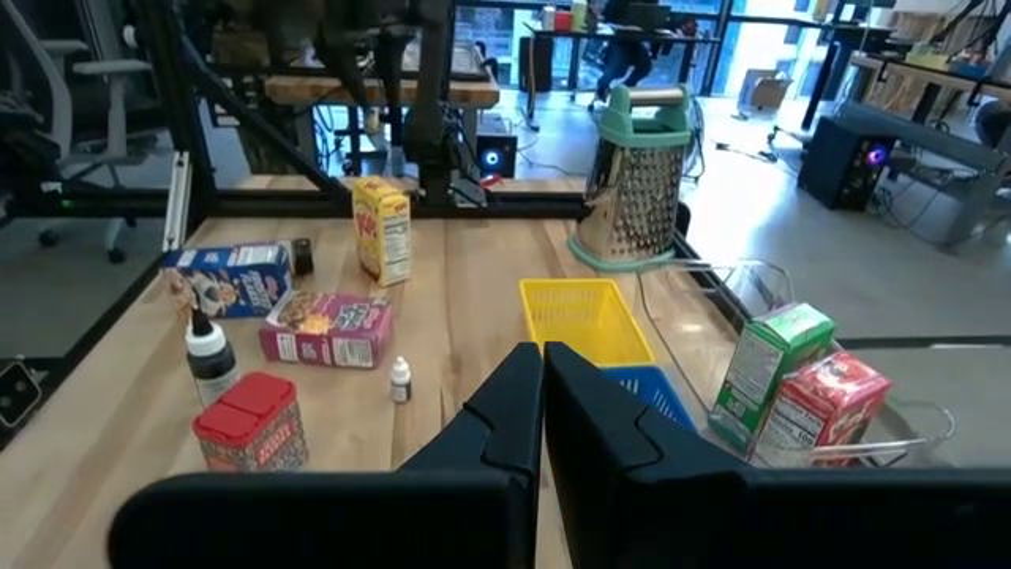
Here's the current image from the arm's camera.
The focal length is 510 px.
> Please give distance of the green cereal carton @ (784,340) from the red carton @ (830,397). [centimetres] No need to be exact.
6 centimeters
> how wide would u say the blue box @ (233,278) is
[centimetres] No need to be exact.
8 centimeters
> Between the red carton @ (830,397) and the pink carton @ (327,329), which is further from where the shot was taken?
the pink carton
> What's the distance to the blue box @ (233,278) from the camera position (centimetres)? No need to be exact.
56 centimeters
